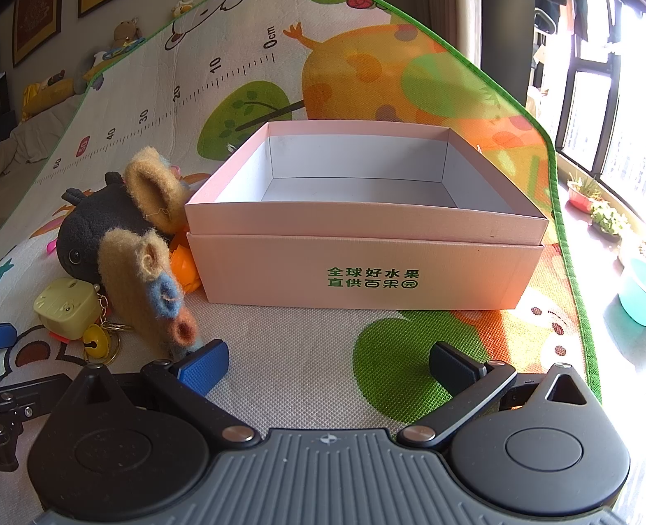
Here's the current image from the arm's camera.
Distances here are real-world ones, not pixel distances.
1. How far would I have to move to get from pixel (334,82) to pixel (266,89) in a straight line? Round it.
4 inches
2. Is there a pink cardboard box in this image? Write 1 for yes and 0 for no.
1
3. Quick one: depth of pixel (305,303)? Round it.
7 inches
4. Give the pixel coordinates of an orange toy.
(185,267)
